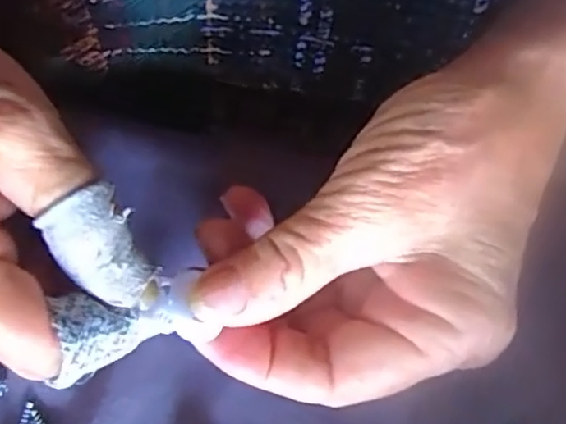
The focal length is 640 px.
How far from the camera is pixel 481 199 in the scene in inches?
6.90

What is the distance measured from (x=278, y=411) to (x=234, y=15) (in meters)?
0.141

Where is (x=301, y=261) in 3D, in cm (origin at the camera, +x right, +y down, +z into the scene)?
(0.4, 1.3, 17.1)

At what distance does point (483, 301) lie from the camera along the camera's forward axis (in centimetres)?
17.3

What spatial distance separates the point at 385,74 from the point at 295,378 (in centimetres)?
12.3

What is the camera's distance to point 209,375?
212 millimetres

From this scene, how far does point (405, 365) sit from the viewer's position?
0.173 meters

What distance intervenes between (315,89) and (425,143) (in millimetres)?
96

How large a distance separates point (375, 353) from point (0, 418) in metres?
0.125

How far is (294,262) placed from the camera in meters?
0.171

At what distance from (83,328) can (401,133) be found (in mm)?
96

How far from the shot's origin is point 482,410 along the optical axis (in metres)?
0.219

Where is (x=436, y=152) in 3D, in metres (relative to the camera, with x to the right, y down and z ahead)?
(0.038, -0.014, 0.174)

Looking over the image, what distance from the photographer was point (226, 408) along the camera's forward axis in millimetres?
210

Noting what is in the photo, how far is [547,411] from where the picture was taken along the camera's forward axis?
0.721ft

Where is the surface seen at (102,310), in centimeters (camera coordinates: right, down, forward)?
(-4.8, 2.6, 16.4)

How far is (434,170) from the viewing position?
174 millimetres
